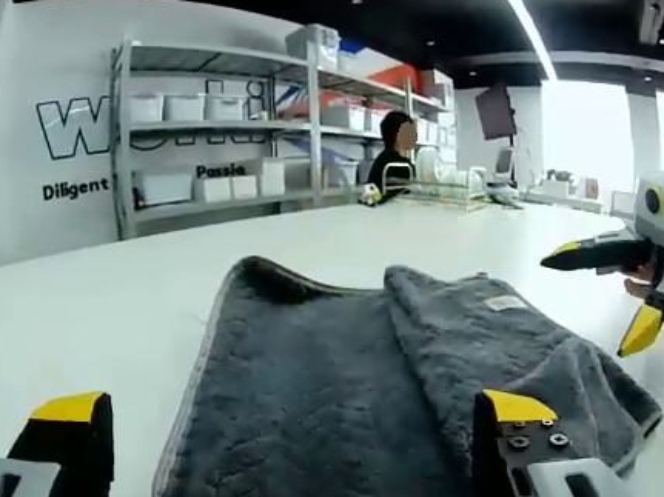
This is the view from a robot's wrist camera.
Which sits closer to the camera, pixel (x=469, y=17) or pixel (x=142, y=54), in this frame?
Pixel (x=142, y=54).
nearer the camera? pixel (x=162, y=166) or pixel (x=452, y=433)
Pixel (x=452, y=433).
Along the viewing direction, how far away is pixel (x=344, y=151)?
~3.85 m.
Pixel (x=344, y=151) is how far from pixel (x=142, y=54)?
~2.62 m.
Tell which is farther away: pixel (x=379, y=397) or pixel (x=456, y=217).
Pixel (x=456, y=217).
